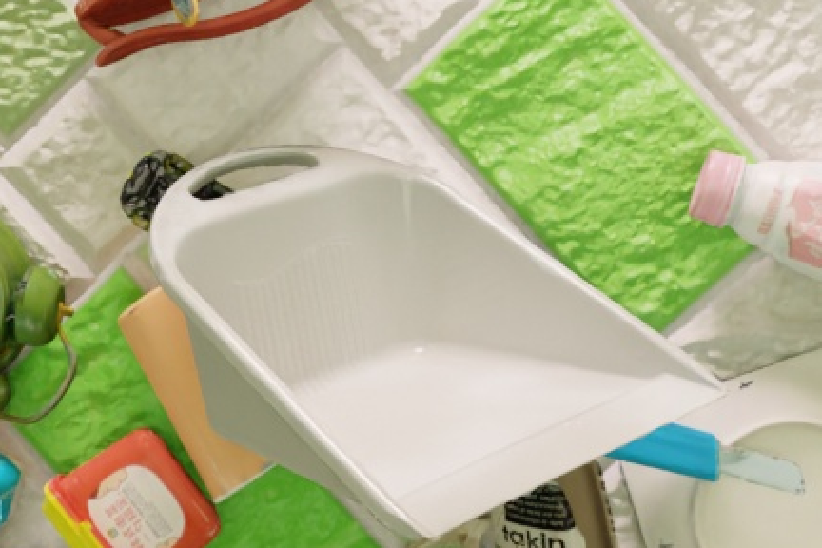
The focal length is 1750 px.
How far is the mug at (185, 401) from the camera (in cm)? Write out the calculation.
Opposite edges: (136, 300), (242, 487)
Physical size ≈ 12.5 cm
Size in pixels = √((242 - 136)² + (487 - 300)²) = 215 px
Depth = focal length · physical size / size in pixels = 1750 · 12.5 / 215 = 101.7 cm
